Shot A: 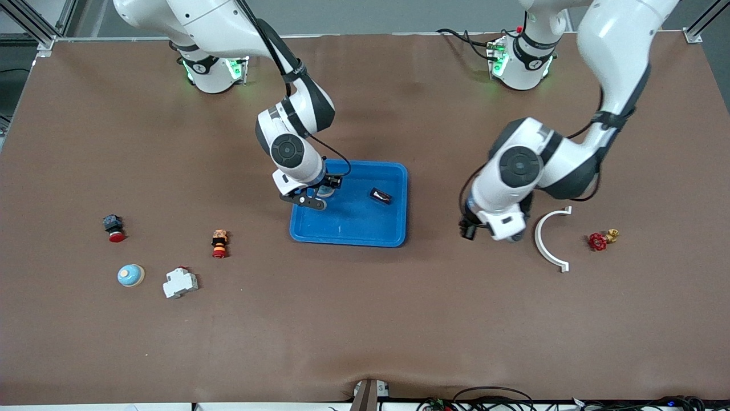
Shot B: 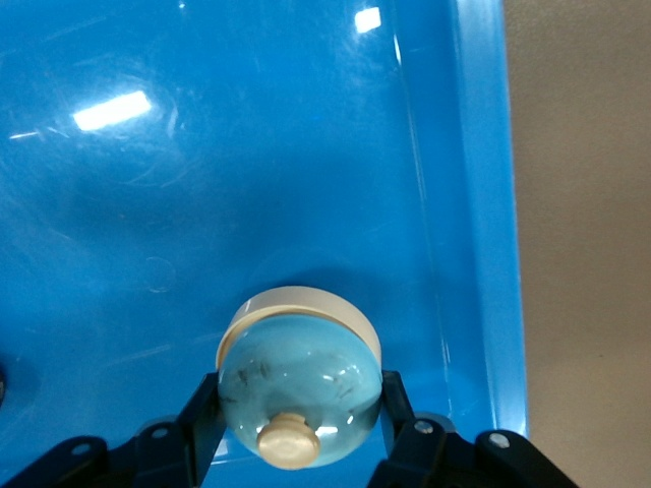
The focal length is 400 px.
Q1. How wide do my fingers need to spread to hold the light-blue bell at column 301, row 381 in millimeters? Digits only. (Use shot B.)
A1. 55

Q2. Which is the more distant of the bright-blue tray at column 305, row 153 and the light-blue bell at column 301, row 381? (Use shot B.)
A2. bright-blue tray

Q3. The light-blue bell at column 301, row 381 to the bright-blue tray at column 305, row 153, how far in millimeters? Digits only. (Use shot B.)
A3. 81

